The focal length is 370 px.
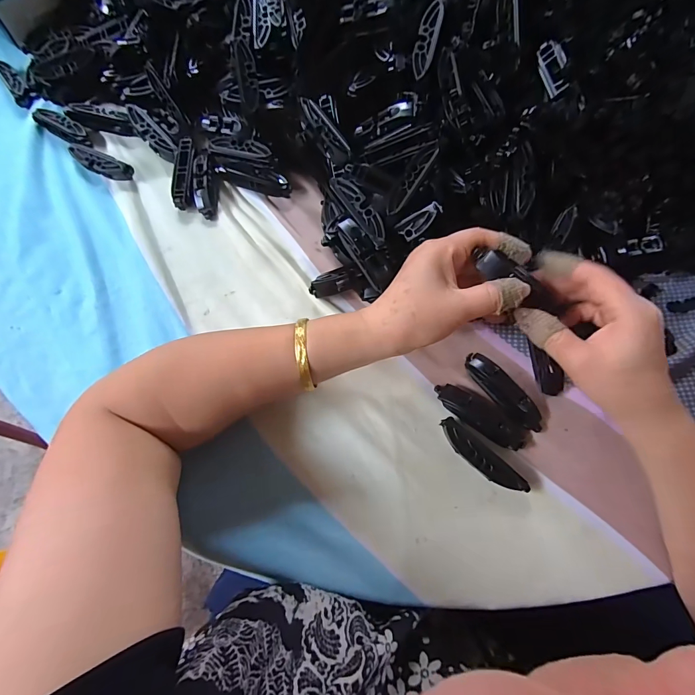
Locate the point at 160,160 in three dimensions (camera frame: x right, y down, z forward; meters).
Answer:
(-0.207, -0.206, 0.408)

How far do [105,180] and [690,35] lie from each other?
0.559 meters

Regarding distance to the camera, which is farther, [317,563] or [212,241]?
[212,241]

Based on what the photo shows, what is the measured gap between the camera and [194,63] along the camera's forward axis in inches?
15.12

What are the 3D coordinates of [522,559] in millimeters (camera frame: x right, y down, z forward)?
(136, 164, 286)

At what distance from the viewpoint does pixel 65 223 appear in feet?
1.242

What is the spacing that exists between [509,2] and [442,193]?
0.165m

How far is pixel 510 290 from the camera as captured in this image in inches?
9.60

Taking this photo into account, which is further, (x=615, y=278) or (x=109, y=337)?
(x=109, y=337)

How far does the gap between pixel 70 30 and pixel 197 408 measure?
0.508 m

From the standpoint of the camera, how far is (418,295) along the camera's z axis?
24.3 centimetres

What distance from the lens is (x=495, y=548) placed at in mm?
288

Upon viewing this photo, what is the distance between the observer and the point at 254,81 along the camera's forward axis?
363mm

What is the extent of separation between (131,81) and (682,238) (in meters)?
0.590

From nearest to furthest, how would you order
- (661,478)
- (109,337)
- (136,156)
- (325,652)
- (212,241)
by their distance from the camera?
1. (325,652)
2. (661,478)
3. (109,337)
4. (212,241)
5. (136,156)

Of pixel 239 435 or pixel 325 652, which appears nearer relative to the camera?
pixel 325 652

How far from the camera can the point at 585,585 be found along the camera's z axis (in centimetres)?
27.9

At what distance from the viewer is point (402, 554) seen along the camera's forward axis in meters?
0.279

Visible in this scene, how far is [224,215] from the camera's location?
38.7cm

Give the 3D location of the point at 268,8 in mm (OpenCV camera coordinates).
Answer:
(-80, -344, 374)

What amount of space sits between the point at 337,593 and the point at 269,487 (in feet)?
0.304

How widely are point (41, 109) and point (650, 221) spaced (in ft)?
2.145

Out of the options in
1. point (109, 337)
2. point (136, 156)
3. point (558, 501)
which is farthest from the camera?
point (136, 156)
